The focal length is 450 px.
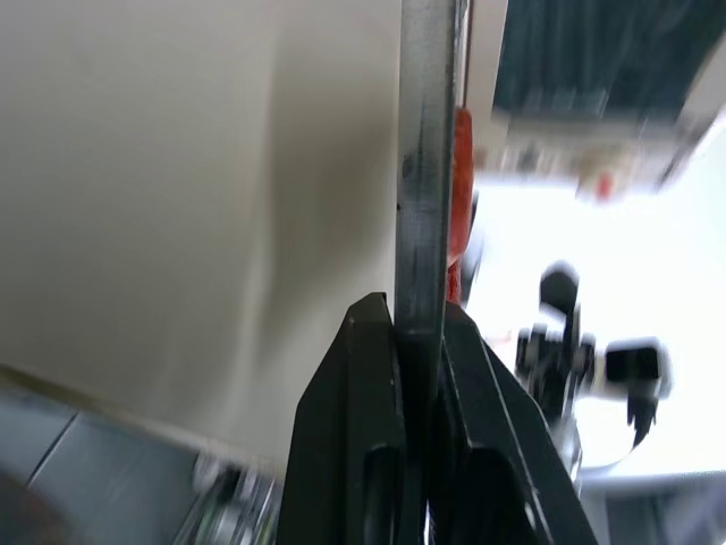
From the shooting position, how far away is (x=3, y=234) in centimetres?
6.9

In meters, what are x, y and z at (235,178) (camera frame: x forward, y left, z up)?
(0.103, 0.029, 0.022)

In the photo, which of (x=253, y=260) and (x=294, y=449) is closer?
(x=294, y=449)

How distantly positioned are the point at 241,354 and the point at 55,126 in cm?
5.5

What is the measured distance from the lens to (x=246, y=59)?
0.345 ft

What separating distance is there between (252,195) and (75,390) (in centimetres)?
5.6

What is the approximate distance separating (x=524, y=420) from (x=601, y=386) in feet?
1.169

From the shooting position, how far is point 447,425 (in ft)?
0.201

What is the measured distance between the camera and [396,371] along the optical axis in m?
0.065

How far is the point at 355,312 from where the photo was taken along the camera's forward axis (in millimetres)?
80

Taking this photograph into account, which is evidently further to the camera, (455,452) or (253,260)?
(253,260)

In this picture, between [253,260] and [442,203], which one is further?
[253,260]

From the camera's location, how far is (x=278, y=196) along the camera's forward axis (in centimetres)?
11.1

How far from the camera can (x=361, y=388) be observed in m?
0.062

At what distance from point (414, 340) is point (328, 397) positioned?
0.050ft

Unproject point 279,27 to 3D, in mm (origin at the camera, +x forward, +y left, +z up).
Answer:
(113, 21, 63)

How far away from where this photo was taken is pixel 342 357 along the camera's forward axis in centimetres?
7.2

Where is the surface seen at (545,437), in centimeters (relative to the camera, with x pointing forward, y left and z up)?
(6.1, -2.5, -2.2)

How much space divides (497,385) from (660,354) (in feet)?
1.165

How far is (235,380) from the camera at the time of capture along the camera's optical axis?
98 mm
